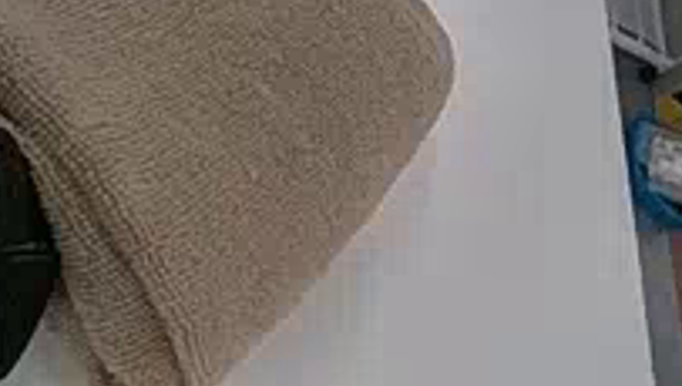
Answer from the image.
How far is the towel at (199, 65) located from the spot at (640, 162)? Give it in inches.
Straight line: 73.3 in.
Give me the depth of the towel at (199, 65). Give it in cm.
Approximately 24.2 cm.
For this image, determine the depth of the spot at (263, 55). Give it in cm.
I'd say 25.9 cm.
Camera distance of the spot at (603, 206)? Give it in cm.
About 39.8 cm.
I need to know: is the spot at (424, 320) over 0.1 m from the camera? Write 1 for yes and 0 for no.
1
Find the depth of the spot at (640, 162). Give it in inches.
75.6 in from the camera.
